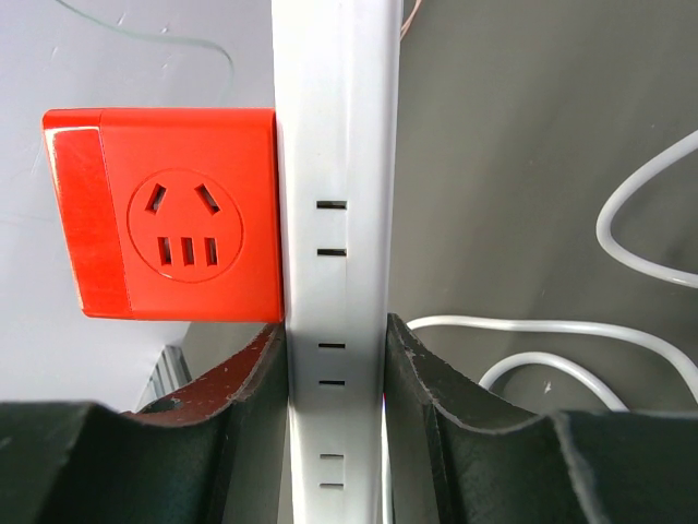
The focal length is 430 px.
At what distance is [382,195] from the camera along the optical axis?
0.108 m

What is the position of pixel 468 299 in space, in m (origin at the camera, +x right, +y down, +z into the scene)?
(0.089, 0.025, 0.317)

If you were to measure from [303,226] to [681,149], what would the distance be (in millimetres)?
239

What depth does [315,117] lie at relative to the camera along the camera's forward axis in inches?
4.02

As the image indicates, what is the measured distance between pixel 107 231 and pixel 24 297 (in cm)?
73.0

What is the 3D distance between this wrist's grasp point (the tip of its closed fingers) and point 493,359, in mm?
177

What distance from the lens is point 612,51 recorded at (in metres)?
0.283

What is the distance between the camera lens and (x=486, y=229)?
322 mm

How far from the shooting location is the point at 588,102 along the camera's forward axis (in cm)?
28.6

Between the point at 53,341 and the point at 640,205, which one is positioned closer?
the point at 640,205

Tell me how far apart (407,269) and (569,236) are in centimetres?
13.9

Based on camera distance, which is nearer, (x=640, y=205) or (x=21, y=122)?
(x=640, y=205)

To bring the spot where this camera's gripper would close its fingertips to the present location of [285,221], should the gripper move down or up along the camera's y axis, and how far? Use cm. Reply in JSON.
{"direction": "up", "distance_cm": 3.2}

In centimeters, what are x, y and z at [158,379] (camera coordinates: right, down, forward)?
(-35.1, 21.0, 78.3)

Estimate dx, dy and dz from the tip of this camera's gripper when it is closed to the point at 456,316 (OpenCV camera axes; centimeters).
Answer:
(8.5, 1.8, 17.2)

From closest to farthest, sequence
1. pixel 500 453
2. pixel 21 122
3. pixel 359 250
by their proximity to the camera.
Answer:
pixel 500 453
pixel 359 250
pixel 21 122

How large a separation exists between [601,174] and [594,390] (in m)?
0.133

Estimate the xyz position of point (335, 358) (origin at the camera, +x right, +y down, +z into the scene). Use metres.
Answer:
(-0.004, 0.027, 0.124)

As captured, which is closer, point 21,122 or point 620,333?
point 620,333

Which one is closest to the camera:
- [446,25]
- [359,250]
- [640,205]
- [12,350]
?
[359,250]

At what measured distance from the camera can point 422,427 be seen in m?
0.076

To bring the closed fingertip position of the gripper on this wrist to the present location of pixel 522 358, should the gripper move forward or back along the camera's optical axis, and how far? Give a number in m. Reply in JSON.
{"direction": "forward", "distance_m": 0.118}

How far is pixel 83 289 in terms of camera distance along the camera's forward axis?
0.400ft

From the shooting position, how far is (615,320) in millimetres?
237

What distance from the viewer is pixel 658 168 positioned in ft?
0.791

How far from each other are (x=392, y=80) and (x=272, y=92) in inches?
28.47

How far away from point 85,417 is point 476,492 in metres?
0.047
